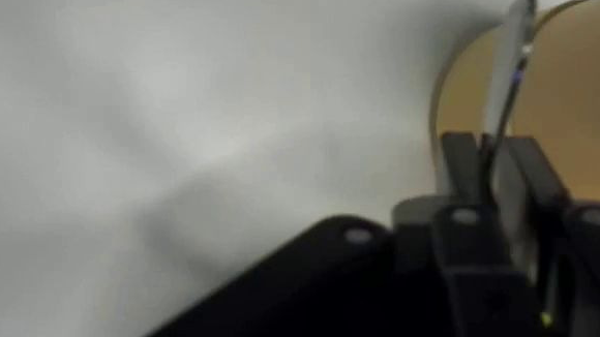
1. I need to know: is pixel (455, 63) nearer the camera than pixel (189, 222) is? True or false?
false
2. From pixel (229, 49), how far is pixel (189, 222)? A rough figure will do.
6 centimetres
3. Tell me the distance between the camera and pixel (310, 78). A rough figure will do.
28 centimetres
4. Could you estimate how far pixel (229, 49) is from the camera? A rough figure will do.
26 centimetres
5. What's the 3D distance pixel (294, 169) to pixel (91, 131)? A rough figure will do.
7 centimetres
6. I want to know how far pixel (91, 131) is from the camera. A rough figure will do.
24 centimetres
